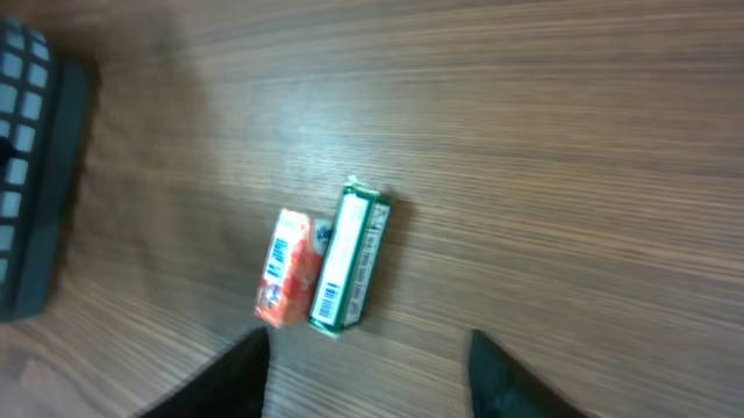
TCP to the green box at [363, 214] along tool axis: 14 centimetres
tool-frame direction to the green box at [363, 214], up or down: down
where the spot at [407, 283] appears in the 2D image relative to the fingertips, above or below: above
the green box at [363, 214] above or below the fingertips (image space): above
